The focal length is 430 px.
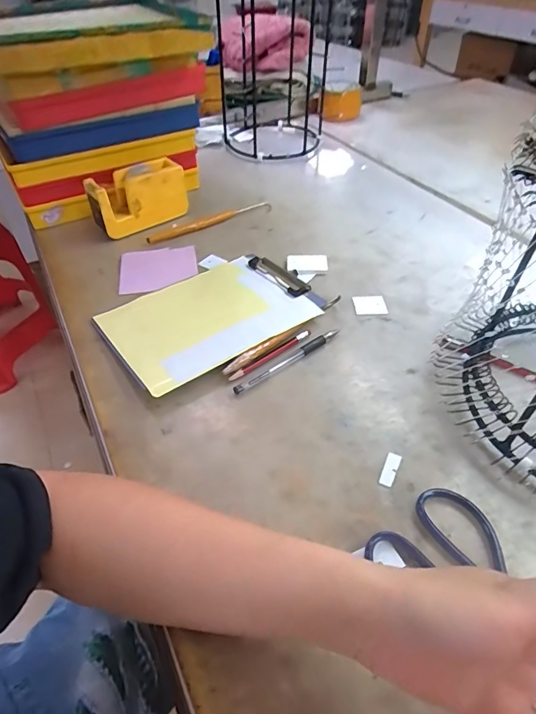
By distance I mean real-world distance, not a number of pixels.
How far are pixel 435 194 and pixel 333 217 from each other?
18.8 cm

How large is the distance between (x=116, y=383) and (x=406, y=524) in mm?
275

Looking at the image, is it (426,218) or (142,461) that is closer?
(142,461)

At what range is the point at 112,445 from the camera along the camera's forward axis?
1.184 ft

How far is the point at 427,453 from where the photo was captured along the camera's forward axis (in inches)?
14.25

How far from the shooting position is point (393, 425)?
383mm

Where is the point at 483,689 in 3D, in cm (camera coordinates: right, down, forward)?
(10.4, 16.1, 20.9)

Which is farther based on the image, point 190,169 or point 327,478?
point 190,169

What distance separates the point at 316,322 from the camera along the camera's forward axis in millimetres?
466

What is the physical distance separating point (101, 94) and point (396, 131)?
0.670 m

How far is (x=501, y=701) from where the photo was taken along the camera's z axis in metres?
0.210

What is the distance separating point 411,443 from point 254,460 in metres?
0.135

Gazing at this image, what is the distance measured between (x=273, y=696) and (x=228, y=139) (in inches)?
32.70

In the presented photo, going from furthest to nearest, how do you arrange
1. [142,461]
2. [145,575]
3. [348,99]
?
[348,99] → [142,461] → [145,575]

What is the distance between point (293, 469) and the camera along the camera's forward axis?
34.9 centimetres

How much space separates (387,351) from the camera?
17.57 inches

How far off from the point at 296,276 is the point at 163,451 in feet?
0.899

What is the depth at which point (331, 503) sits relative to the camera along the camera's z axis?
33.0 cm

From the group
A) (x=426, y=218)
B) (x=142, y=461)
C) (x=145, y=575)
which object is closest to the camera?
(x=145, y=575)

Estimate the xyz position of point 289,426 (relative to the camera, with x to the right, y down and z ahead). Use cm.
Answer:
(1.9, 6.1, 37.5)

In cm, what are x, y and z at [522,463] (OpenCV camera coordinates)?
(19.6, 8.2, 33.3)

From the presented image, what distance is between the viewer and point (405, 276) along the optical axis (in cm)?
54.0

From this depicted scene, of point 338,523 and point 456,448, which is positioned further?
point 456,448
